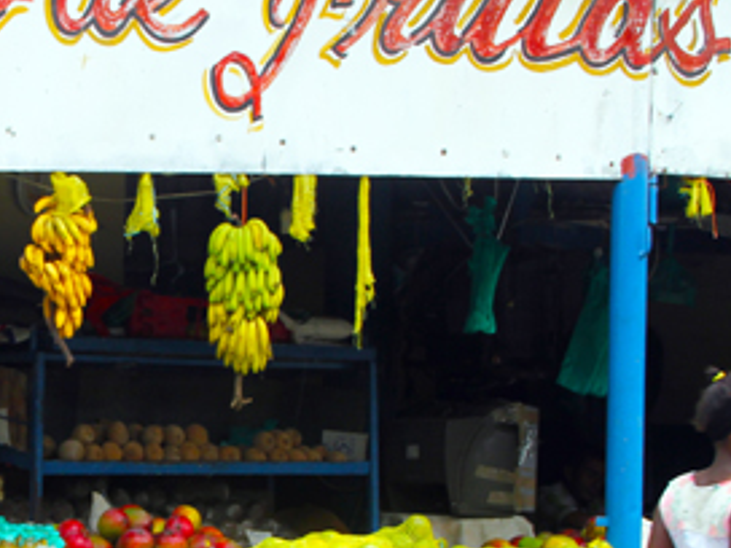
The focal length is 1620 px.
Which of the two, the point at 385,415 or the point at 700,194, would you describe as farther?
the point at 385,415

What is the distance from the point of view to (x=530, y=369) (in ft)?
39.6

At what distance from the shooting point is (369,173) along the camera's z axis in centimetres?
746

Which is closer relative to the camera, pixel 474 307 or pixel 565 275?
pixel 474 307

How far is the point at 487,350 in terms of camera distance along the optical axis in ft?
38.1

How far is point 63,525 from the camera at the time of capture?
8.57 meters

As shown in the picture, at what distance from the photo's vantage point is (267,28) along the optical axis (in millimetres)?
7291

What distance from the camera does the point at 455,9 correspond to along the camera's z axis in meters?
7.64

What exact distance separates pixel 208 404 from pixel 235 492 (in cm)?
68

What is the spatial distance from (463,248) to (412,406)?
44.6 inches

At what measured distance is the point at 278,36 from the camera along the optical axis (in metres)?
7.31

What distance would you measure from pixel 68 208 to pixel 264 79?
3.45 feet

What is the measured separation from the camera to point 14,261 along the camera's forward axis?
10.1 meters

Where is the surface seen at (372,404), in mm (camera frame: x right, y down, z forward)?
(39, 764, 9569)

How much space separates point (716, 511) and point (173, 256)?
6096mm

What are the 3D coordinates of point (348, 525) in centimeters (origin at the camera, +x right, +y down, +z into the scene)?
(-10, 153, 986)

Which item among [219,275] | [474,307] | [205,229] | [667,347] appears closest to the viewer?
[219,275]

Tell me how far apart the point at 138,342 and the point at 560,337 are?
431 centimetres

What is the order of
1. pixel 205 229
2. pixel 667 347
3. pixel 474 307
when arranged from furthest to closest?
pixel 667 347
pixel 205 229
pixel 474 307

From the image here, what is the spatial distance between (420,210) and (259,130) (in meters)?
3.69

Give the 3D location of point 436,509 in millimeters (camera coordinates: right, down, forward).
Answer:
(463, 1532, 10642)

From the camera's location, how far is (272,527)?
950 cm

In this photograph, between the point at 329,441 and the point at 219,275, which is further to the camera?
the point at 329,441
